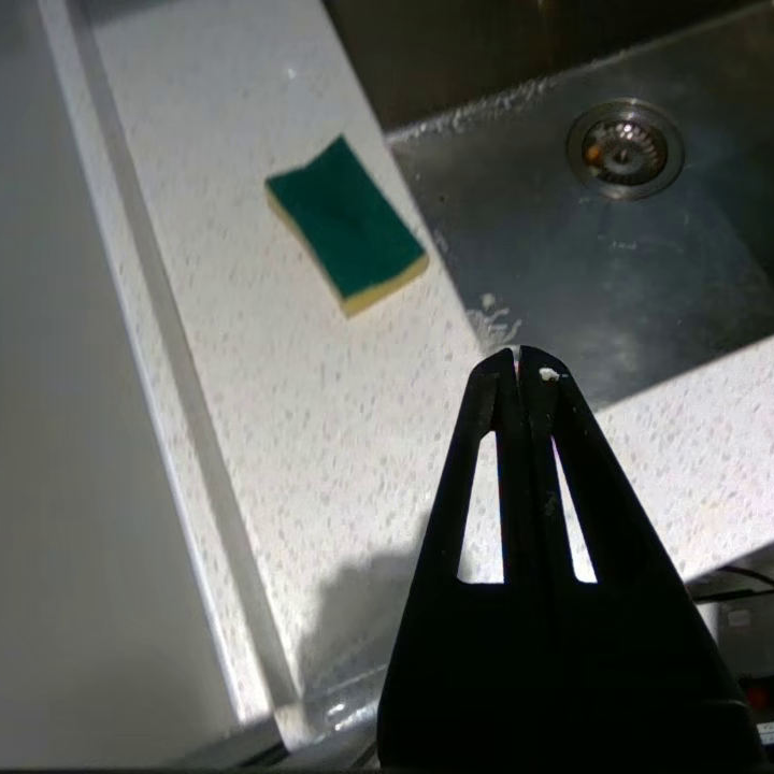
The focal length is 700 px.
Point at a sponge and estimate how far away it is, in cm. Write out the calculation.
Location: (328, 202)
Endpoints: (306, 166), (391, 291)
Span in the image = √((391 - 306)² + (291 - 166)²) = 151 px
Actual span ≈ 9.5 cm
Distance = focal length · actual span / span in the image = 700 · 9.5 / 151 = 44.0 cm
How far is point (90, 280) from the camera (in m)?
0.397
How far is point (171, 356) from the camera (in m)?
0.381
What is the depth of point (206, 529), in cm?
34.1
